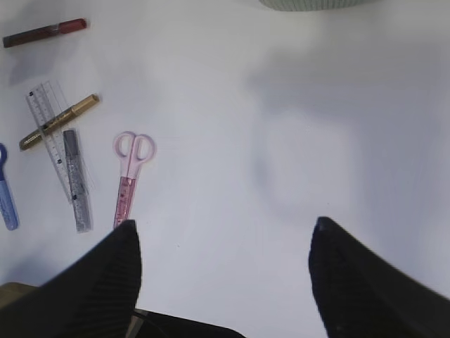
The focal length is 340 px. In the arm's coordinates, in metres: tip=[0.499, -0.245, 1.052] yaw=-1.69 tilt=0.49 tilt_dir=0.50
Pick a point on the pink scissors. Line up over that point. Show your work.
Pink scissors: at (127, 179)
Spot straight below the gripper: (290, 171)
Gap right in the image ≈ -0.198 m
Gap up in the image ≈ -0.015 m
Image right, in the arm's axes = (cos(yaw), sin(yaw)) = (cos(-1.69), sin(-1.69)) = (-0.119, -0.993)
Image up, in the arm's axes = (-sin(yaw), cos(yaw)) = (0.993, -0.119)
Move = gap right · image right + gap up · image up = -0.198 · (-0.119, -0.993) + (-0.015) · (0.993, -0.119) = (0.009, 0.198) m
Target = tip + move = (0.499, -0.245) + (0.009, 0.198) = (0.508, -0.047) m
Distance to move = √(0.009² + 0.198²) = 0.198 m
Already lined up (within 0.02 m)? 0.198 ≥ 0.02, so no
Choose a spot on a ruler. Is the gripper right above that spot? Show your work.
Ruler: at (45, 113)
Spot straight below the gripper: (290, 171)
Gap right in the image ≈ -0.323 m
Gap up in the image ≈ 0.070 m
Image right, in the arm's axes = (cos(yaw), sin(yaw)) = (cos(-1.69), sin(-1.69)) = (-0.119, -0.993)
Image up, in the arm's axes = (-sin(yaw), cos(yaw)) = (0.993, -0.119)
Move = gap right · image right + gap up · image up = -0.323 · (-0.119, -0.993) + 0.070 · (0.993, -0.119) = (0.108, 0.312) m
Target = tip + move = (0.499, -0.245) + (0.108, 0.312) = (0.607, 0.067) m
Distance to move = √(0.108² + 0.312²) = 0.330 m
Lined up (within 0.02 m)? 0.330 ≥ 0.02, so no
